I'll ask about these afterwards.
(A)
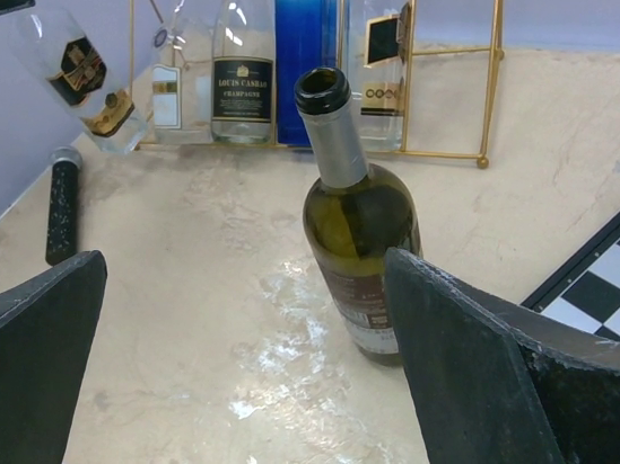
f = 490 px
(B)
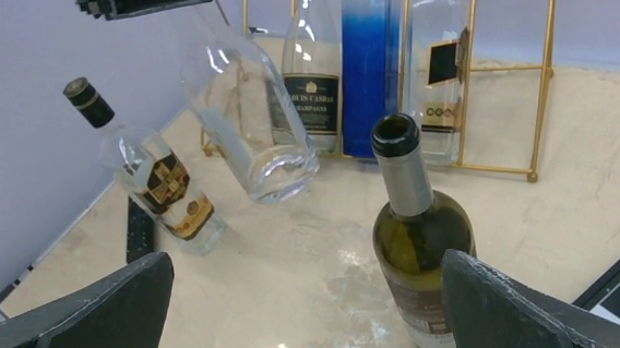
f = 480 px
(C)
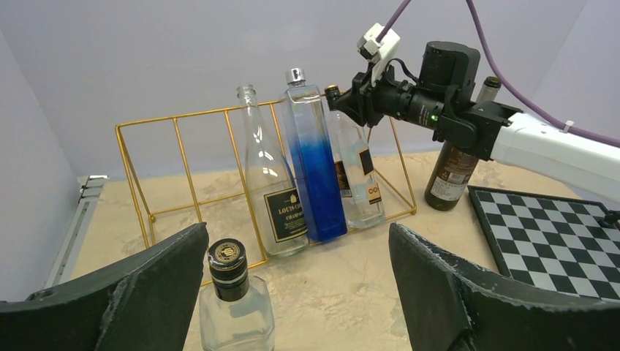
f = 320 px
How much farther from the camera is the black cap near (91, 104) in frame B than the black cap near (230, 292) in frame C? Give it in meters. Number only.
0.244
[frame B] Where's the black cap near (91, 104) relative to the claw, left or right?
left
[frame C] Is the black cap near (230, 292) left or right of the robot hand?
left
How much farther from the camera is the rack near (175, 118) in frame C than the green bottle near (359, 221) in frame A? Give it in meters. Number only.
0.214
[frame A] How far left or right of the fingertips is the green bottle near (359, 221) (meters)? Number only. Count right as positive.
+0.072
